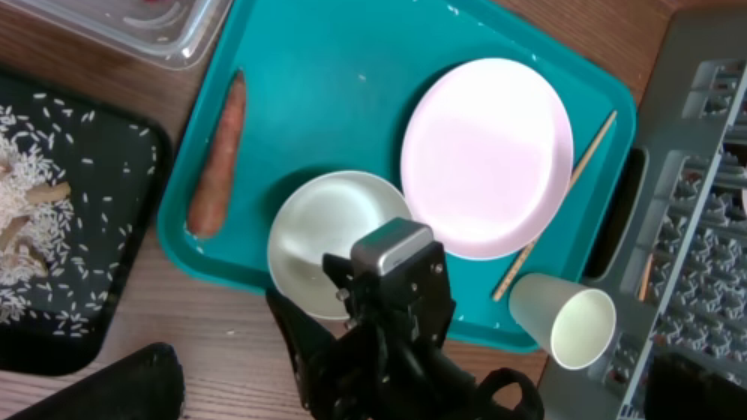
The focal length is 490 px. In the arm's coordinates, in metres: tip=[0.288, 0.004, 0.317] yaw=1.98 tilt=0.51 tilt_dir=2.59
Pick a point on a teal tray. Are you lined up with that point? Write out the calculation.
Teal tray: at (356, 21)
Going straight down, the gripper lands at: (245, 175)
Offset right in the image ≈ 0.092 m
Offset up in the image ≈ 0.124 m
Image right, in the arm's axes = (cos(yaw), sin(yaw)) = (cos(1.98), sin(1.98)) = (-0.398, 0.917)
Image up, in the arm's axes = (-sin(yaw), cos(yaw)) = (-0.917, -0.398)
Move = offset right * image right + offset up * image up = 0.092 * (-0.398, 0.917) + 0.124 * (-0.917, -0.398) = (-0.150, 0.035) m
Goal = tip + move = (0.288, 0.004) + (-0.150, 0.035) = (0.138, 0.039) m
Length of the move = sqrt((-0.150)^2 + 0.035^2) = 0.154 m
Lined up (within 0.02 m)? 0.154 >= 0.02, so no
